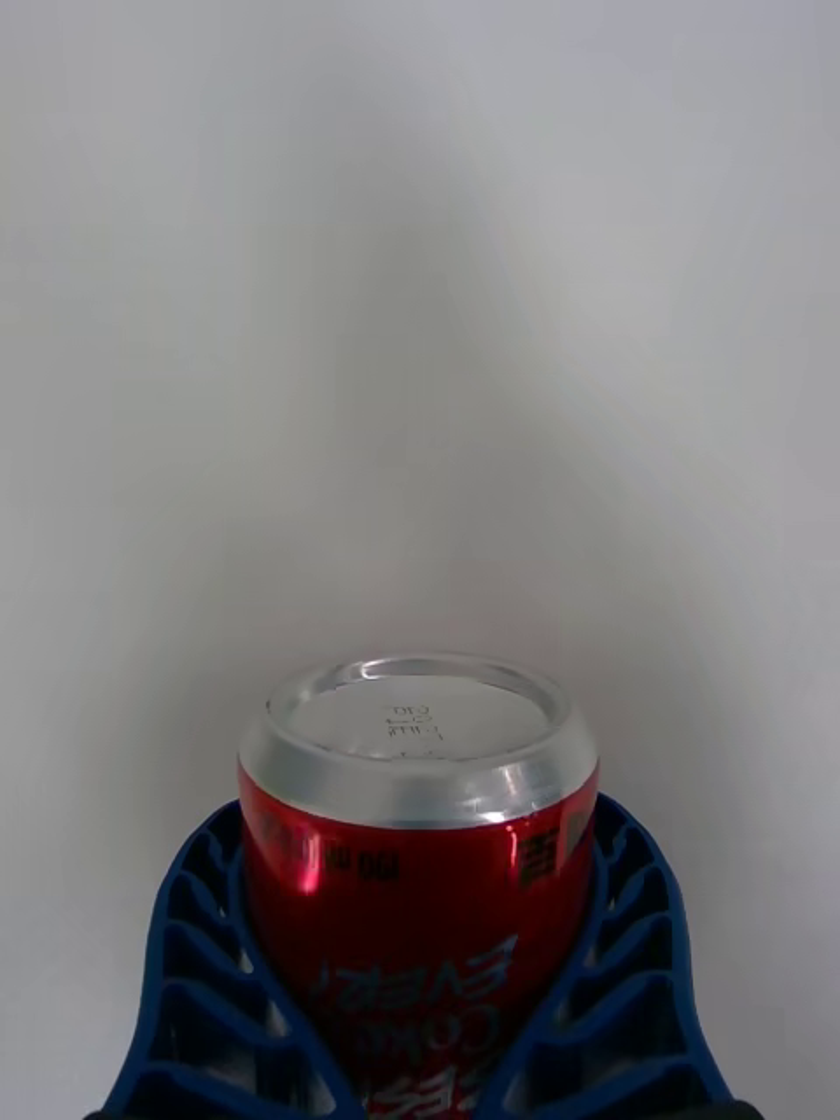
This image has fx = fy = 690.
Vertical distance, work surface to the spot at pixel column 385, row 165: 0 mm
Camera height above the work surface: 142 mm
